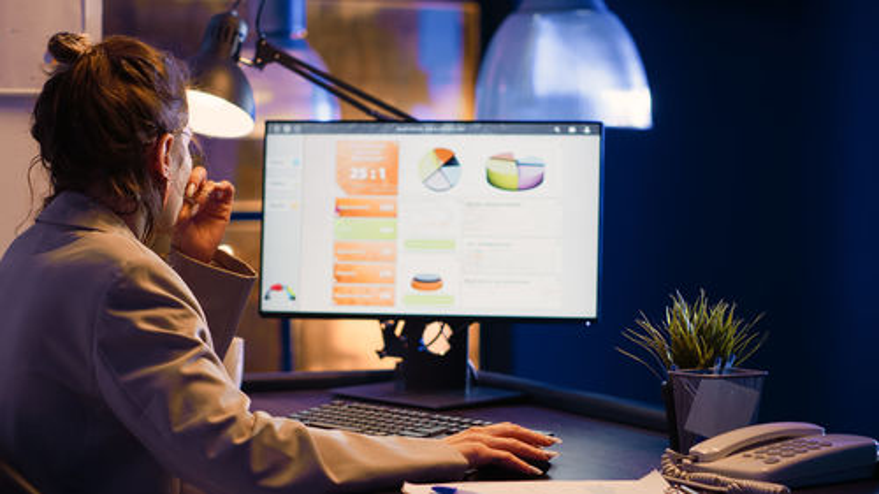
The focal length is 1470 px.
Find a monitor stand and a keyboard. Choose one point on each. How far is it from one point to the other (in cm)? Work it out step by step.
Monitor stand: pixel (429, 371), depth ≈ 240.1 cm
Keyboard: pixel (384, 419), depth ≈ 201.2 cm
Difference in the image plane ≈ 6.8 cm
Depth difference = 240.1 - 201.2 = 38.9 cm
Total distance = √(difference in the image plane² + depth difference²) = √(6.8² + 38.9²) = 39.5 cm
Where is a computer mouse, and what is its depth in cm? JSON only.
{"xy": [508, 472], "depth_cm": 178.8}
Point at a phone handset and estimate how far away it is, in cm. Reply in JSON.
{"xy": [749, 438], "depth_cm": 175.2}
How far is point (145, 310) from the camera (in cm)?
157.6
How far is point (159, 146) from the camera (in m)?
1.71
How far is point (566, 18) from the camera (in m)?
2.92
